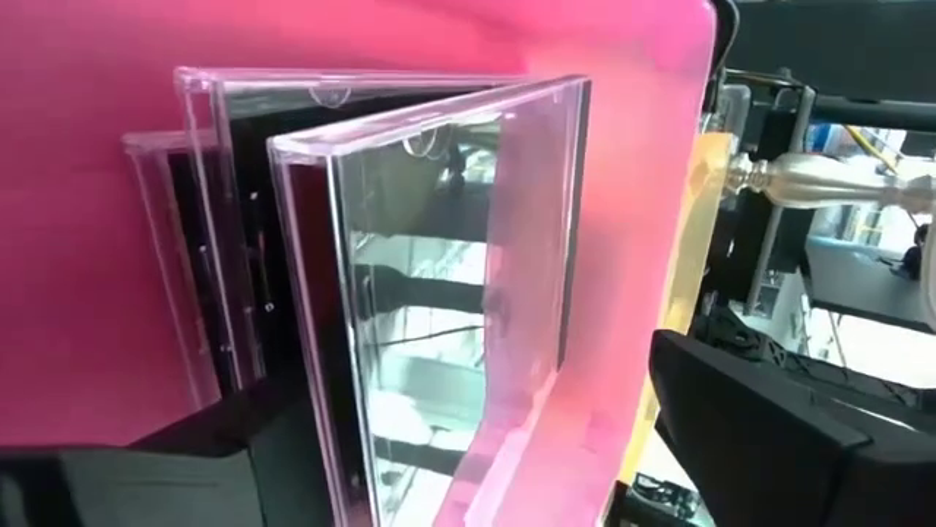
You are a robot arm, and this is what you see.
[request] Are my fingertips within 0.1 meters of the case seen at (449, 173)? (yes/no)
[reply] Yes
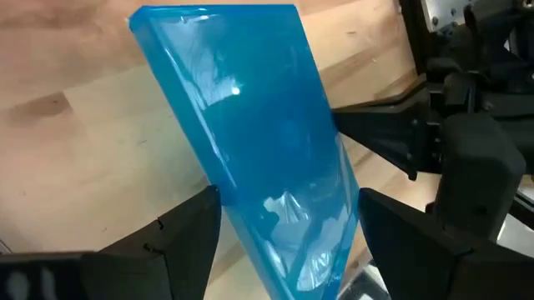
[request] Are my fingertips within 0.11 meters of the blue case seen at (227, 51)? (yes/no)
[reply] Yes
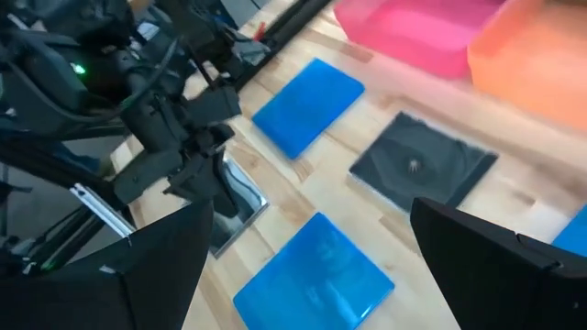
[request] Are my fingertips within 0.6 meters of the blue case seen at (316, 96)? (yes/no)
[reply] Yes
